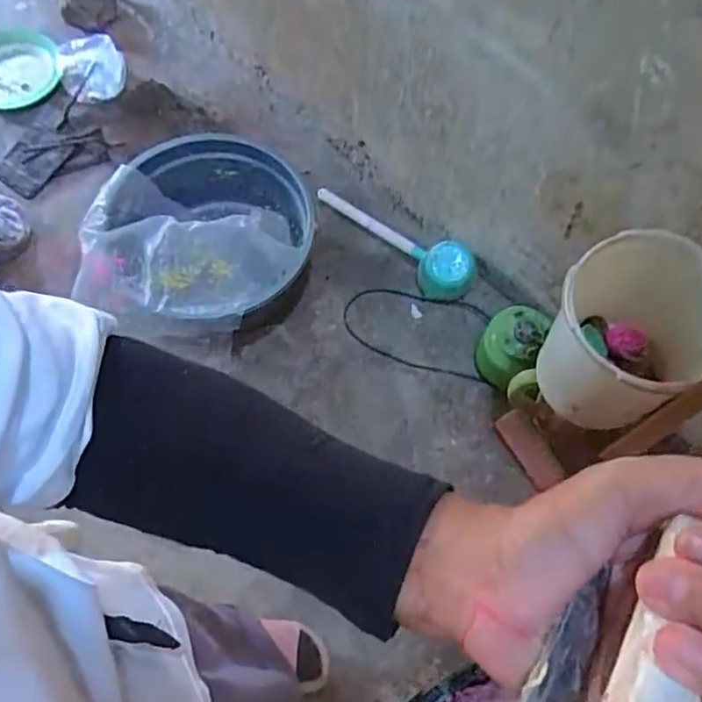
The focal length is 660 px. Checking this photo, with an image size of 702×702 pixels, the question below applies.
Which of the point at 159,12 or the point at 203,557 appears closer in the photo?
the point at 203,557

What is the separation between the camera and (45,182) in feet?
5.019

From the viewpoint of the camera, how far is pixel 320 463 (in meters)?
0.293

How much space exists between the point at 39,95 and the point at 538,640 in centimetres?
180.2

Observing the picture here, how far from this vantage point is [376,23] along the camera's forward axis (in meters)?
1.238

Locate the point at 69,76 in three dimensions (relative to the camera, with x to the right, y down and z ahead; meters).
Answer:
(-0.665, -0.644, 1.624)

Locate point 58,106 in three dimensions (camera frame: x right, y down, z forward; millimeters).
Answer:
(-682, -565, 1594)

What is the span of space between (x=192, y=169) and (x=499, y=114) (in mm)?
631

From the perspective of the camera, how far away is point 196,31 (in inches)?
70.36

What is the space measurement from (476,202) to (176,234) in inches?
22.85

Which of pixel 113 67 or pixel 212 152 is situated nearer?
pixel 212 152

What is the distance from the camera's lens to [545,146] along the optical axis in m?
1.124

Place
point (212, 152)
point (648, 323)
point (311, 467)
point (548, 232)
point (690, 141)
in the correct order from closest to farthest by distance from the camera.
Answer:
1. point (311, 467)
2. point (690, 141)
3. point (648, 323)
4. point (548, 232)
5. point (212, 152)

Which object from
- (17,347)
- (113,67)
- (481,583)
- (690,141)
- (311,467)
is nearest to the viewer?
(481,583)

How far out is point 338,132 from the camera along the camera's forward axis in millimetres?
1563

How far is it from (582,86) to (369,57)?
0.527m

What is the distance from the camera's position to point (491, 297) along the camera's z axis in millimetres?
1401

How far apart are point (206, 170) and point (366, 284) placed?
40.4 centimetres

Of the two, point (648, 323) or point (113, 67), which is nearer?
point (648, 323)

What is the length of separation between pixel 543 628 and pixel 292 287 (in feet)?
3.661

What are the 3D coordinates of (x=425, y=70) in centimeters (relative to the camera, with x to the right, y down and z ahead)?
(13.1, -49.3, 121.9)

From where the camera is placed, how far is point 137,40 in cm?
176.3

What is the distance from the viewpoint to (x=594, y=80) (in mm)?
972
